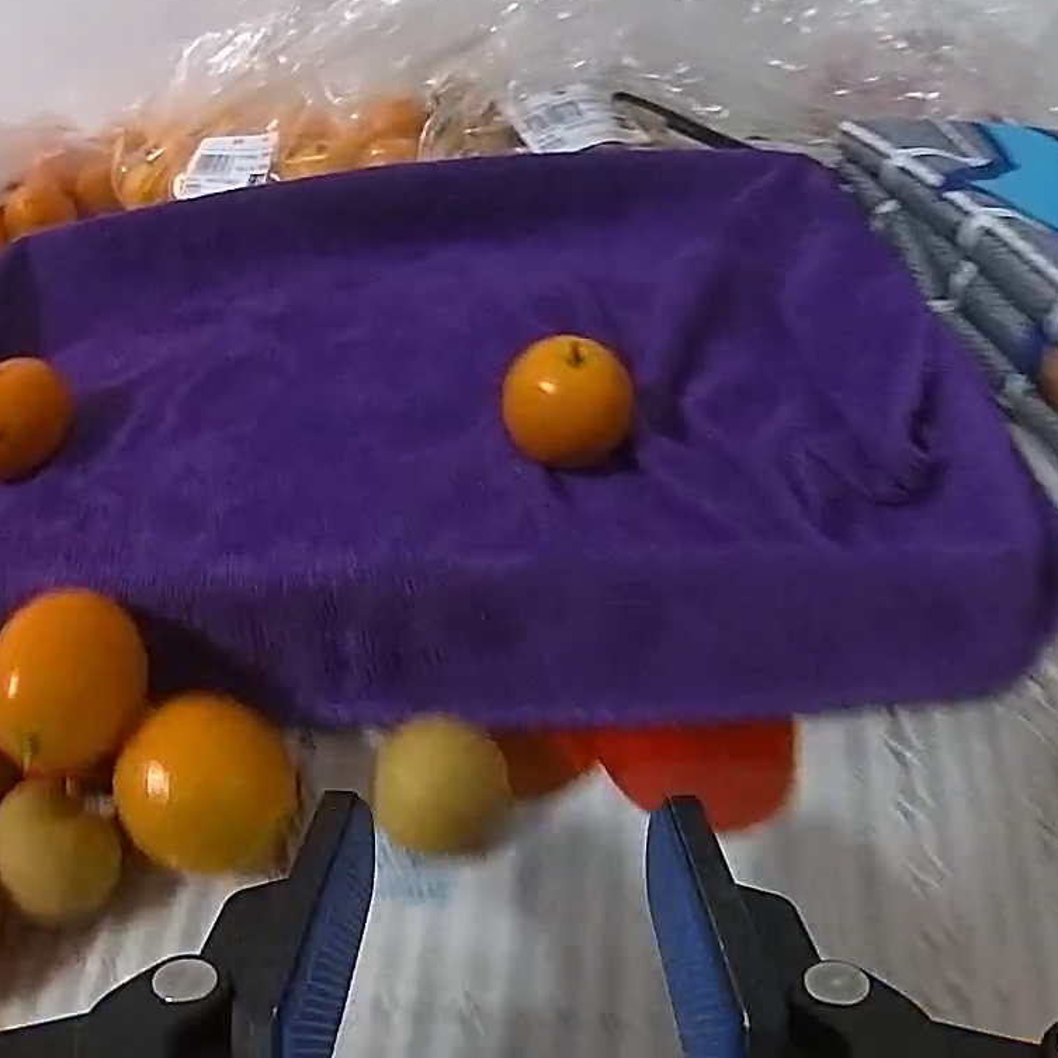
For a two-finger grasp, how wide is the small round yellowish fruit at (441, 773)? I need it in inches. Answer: Around 1.0 in, I'd say.
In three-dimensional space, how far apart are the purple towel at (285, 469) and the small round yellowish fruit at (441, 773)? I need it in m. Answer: About 0.115 m, straight-line.
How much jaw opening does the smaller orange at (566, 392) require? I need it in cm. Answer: 3.1 cm wide.
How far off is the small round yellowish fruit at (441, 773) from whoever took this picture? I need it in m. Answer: 0.147 m from the camera.
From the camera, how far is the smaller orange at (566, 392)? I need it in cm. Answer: Roughly 19.7 cm from the viewpoint.
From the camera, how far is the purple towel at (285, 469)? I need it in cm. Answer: Roughly 22.8 cm from the viewpoint.
